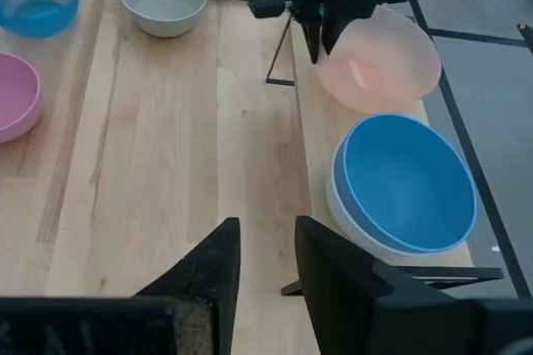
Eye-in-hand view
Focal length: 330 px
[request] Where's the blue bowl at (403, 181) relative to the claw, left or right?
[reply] Right
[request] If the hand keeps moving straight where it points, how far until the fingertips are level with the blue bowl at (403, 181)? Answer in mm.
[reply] 262 mm
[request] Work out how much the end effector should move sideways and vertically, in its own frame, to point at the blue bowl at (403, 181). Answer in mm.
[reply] Right: 188 mm, down: 89 mm
